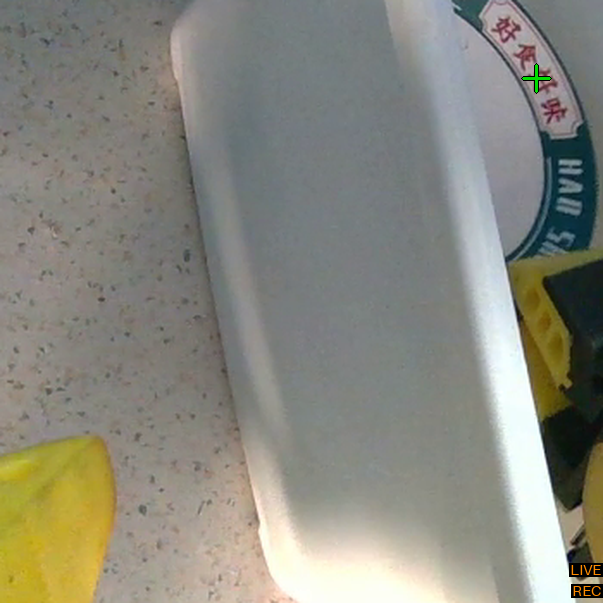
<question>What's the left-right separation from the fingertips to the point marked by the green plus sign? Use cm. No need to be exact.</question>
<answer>Right: 9 cm.</answer>
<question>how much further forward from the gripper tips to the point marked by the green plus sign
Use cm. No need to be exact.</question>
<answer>About 27 cm.</answer>
